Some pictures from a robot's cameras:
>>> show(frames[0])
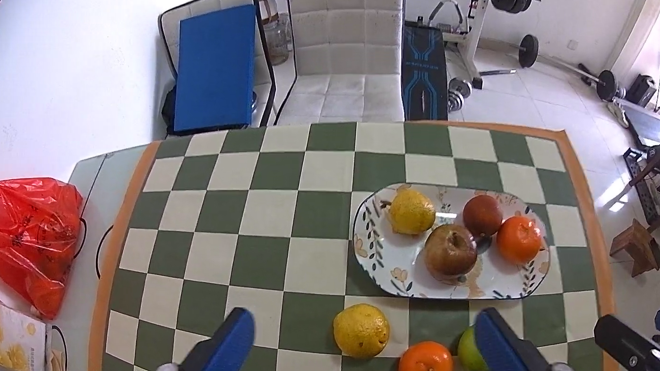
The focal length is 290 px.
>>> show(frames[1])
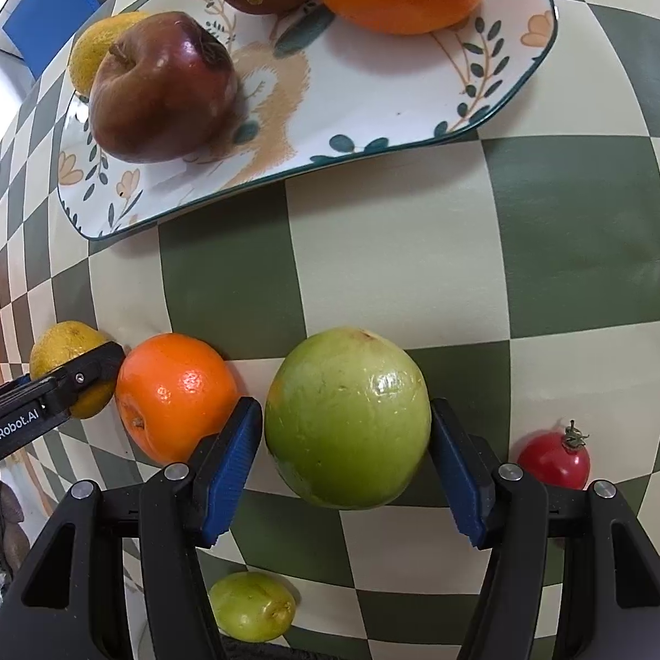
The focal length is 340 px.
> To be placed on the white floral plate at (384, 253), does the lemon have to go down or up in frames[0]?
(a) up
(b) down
(a)
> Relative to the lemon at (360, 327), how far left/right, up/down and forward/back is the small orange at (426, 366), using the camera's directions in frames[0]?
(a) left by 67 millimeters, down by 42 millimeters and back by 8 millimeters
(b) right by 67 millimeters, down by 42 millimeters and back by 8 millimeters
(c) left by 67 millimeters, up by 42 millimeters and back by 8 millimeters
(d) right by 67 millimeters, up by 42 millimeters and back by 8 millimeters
(b)
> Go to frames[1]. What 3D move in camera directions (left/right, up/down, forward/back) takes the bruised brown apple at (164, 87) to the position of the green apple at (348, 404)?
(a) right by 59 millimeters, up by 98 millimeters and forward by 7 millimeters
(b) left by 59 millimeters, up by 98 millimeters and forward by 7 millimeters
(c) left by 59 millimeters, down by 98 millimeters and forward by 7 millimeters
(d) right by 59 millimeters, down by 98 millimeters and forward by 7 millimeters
(d)
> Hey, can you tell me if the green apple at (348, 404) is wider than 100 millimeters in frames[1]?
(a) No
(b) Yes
(a)
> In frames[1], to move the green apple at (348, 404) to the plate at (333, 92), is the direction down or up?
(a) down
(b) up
(b)
